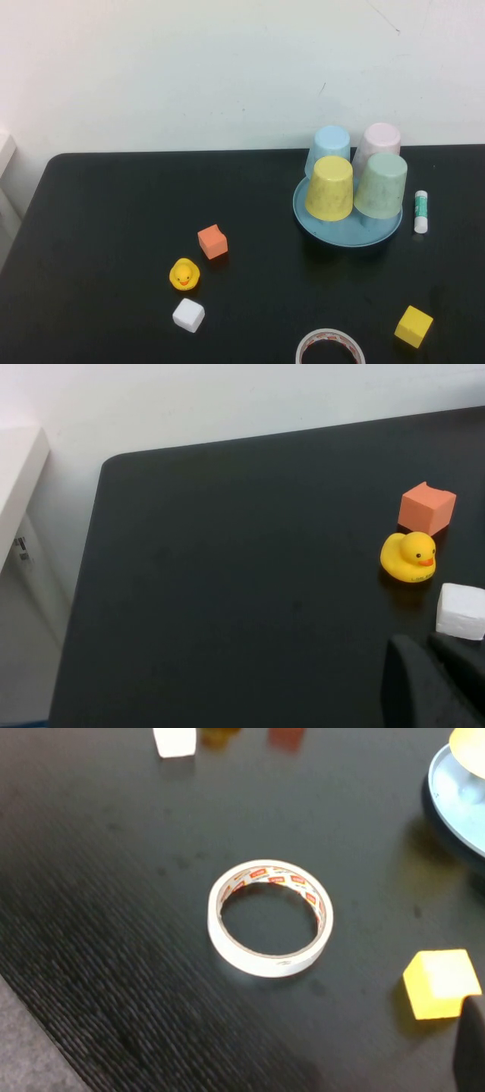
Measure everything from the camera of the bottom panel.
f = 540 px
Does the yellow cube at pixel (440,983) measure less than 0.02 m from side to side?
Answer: no
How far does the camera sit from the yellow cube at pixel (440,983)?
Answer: 34.3 cm
